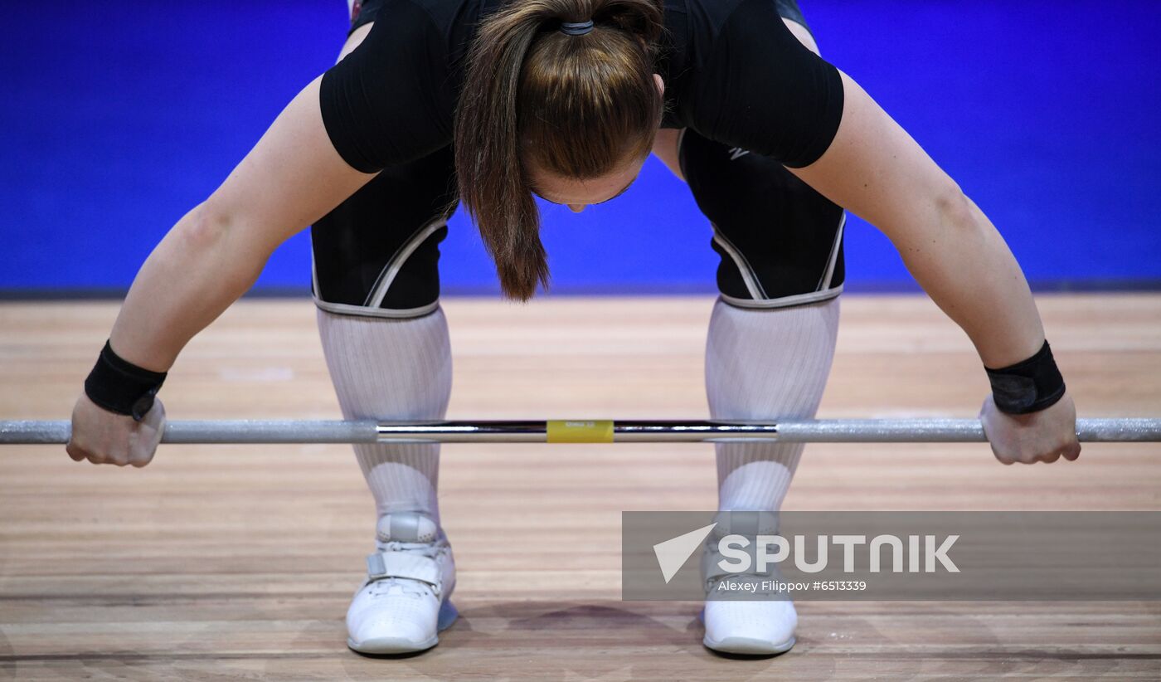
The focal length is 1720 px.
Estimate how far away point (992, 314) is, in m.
1.744
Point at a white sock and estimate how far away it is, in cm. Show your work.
Position in the image: (392, 392)
Endpoints: (379, 317), (414, 510)
Size in the image = √((414 − 379)² + (510 − 317)²) = 196 px
True size ≈ 21.5 cm
Distance = focal length × true size / size in the image = 1720 × 21.5 / 196 = 188.7 cm
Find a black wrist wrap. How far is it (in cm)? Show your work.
Position in the image: (122, 385)
Endpoints: (89, 372), (153, 399)
Size in the image = √((153 − 89)² + (399 − 372)²) = 69 px
True size ≈ 7.0 cm
Distance = focal length × true size / size in the image = 1720 × 7.0 / 69 = 174.5 cm
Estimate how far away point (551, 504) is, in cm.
234.4
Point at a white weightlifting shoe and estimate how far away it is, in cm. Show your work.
Position in the image: (404, 589)
Endpoints: (383, 653), (425, 516)
Size in the image = √((425 − 383)² + (653 − 516)²) = 143 px
True size ≈ 15.8 cm
Distance = focal length × true size / size in the image = 1720 × 15.8 / 143 = 190.0 cm
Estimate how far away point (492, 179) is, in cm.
156.9
